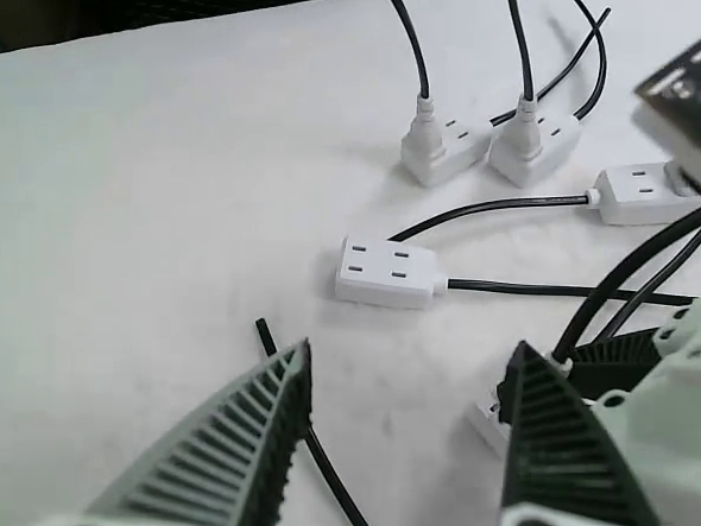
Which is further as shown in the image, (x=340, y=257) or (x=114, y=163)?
(x=114, y=163)

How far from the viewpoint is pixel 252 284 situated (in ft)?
0.862

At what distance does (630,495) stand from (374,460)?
5.95 inches

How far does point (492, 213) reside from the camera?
27.5 cm

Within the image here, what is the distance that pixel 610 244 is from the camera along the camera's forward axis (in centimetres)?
26.5

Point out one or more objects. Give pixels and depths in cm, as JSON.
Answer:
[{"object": "free white double outlet", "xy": [389, 271], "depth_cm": 24.6}]

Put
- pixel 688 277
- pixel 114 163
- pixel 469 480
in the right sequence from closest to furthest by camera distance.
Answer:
pixel 469 480
pixel 688 277
pixel 114 163

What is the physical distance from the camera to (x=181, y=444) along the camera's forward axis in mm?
95

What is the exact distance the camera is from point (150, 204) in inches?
11.24

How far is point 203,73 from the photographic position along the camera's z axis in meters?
0.327

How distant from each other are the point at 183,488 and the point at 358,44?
30.0 centimetres

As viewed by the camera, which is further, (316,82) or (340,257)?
(316,82)

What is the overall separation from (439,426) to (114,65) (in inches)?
11.40

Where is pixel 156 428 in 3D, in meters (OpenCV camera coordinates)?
(-0.084, 0.072, 0.233)

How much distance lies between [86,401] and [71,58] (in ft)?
0.757

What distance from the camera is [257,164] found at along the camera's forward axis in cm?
29.4

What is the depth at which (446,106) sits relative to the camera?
0.305m

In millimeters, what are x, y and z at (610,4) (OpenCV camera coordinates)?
(158, -158, 333)
